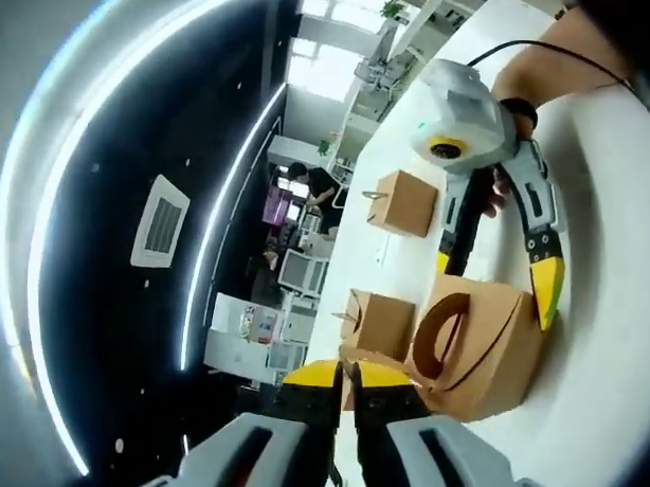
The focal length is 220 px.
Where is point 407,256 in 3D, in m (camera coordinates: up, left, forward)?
(-0.021, -0.135, 0.352)

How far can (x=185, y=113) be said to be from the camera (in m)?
2.014

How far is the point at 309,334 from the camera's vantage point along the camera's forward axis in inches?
118.07

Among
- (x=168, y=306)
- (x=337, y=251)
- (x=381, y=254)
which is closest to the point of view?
(x=381, y=254)

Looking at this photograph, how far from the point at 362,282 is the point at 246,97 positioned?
4.191m

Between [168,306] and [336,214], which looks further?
[168,306]

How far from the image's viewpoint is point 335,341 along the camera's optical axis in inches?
22.85

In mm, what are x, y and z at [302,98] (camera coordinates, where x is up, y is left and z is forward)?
(3682, 642, 4821)

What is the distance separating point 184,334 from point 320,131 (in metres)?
5.840

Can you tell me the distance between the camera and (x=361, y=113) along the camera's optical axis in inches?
158.85

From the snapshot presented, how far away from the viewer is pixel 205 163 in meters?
2.958

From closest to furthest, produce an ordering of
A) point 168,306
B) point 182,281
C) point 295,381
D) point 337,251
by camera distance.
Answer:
point 295,381
point 337,251
point 168,306
point 182,281

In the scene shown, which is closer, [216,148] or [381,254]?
[381,254]

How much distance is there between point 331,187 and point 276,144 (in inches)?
159.59

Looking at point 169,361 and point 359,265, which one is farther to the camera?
point 169,361

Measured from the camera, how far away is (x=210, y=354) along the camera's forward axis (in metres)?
4.485

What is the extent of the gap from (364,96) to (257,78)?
218.9 cm

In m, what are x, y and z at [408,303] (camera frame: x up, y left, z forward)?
(-0.083, -0.116, 0.290)

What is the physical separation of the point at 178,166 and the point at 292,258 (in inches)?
77.64

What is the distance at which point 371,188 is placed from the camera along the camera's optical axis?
2.268 ft

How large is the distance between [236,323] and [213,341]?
1651 mm

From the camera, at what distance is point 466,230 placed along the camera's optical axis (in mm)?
175

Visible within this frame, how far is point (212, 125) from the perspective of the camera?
2699 millimetres
